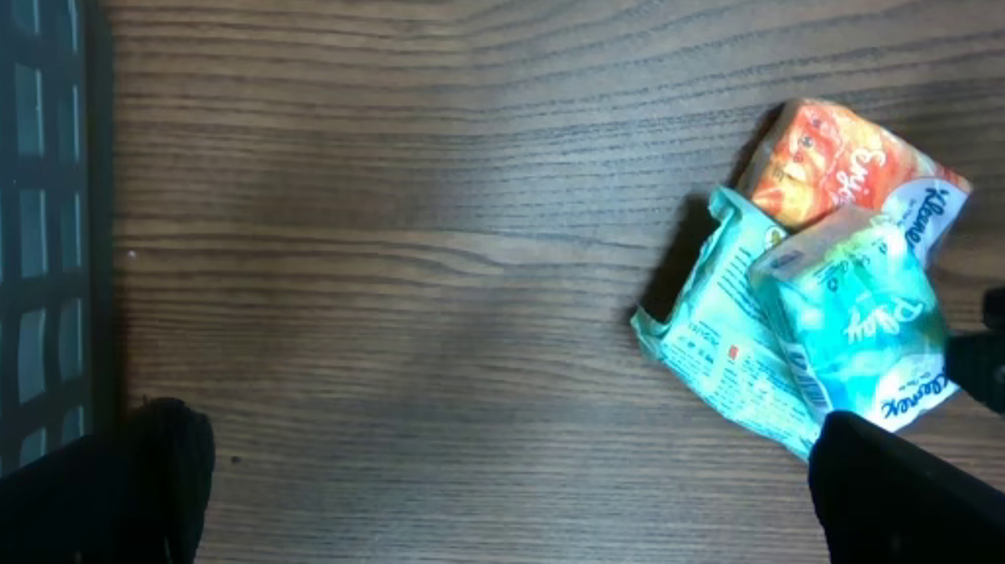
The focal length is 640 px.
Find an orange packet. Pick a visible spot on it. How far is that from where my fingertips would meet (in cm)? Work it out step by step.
Where the fingertips would meet: pixel (500, 438), depth ≈ 9.5 cm
Orange packet: pixel (831, 161), depth ≈ 24.9 cm
Ahead = object depth - fingertip depth = 24.9 - 9.5 = 15.4 cm
Right of the fingertips ≈ 12.9 cm
Down from the fingertips ≈ -5.4 cm
Total distance = √(ahead² + right² + down²) = √(15.4² + 12.9² + (-5.4)²) = 20.8 cm
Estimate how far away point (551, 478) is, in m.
0.270
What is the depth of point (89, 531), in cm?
7.3
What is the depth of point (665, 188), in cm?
27.2
